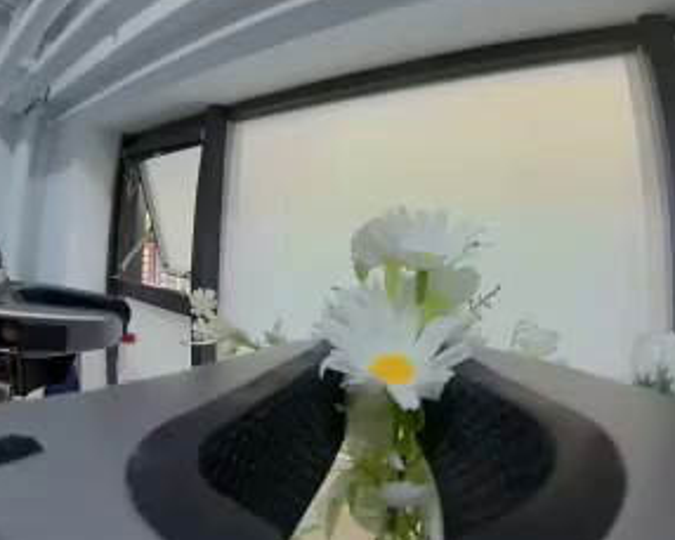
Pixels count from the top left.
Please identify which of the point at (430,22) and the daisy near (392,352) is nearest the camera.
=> the daisy near (392,352)
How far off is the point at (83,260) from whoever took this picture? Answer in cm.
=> about 189.9 cm
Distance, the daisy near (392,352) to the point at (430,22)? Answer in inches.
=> about 35.9 in
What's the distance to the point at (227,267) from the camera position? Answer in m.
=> about 1.531 m
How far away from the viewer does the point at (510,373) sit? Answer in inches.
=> about 3.5 in
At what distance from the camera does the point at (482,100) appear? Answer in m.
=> about 0.901 m
